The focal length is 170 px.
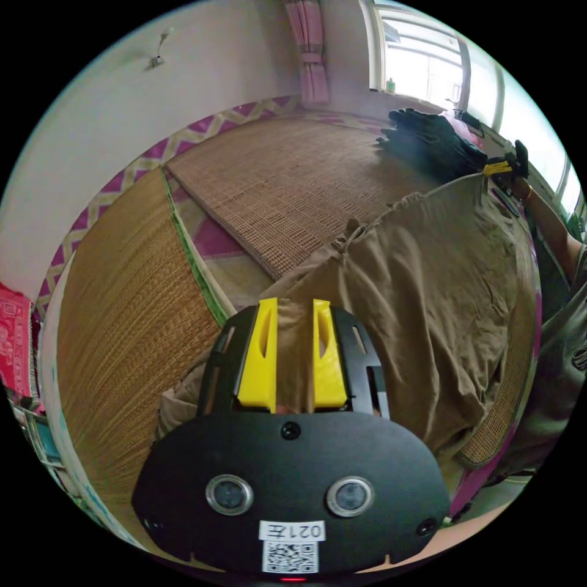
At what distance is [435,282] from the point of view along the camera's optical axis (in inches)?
8.22

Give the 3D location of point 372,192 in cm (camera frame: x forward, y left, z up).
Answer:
(32.7, -17.4, 24.2)

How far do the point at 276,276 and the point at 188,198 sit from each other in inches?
18.06

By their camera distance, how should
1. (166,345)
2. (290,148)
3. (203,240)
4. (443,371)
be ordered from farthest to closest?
1. (290,148)
2. (203,240)
3. (166,345)
4. (443,371)

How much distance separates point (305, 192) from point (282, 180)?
96mm

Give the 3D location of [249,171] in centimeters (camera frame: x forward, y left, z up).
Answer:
(44.7, 14.9, 40.3)

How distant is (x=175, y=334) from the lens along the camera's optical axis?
0.224 meters

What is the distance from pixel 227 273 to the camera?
271 millimetres

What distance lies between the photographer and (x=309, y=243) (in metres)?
0.276

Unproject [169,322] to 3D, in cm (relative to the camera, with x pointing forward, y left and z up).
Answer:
(23.4, 20.7, -3.8)

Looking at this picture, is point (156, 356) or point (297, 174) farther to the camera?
point (297, 174)

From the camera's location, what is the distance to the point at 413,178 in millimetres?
354

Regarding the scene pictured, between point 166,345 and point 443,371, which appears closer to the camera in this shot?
point 443,371

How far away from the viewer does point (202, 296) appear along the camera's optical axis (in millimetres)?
248

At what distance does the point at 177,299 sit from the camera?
0.825ft

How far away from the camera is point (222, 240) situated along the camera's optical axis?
31.1cm

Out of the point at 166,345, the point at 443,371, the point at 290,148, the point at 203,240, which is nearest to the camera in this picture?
the point at 443,371

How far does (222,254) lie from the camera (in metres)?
0.292

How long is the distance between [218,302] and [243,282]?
0.159 ft

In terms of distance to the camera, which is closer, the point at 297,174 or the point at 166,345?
the point at 166,345

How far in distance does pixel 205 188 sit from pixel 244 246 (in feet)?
1.158

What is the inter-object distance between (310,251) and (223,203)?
286 millimetres

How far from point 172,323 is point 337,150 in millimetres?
704
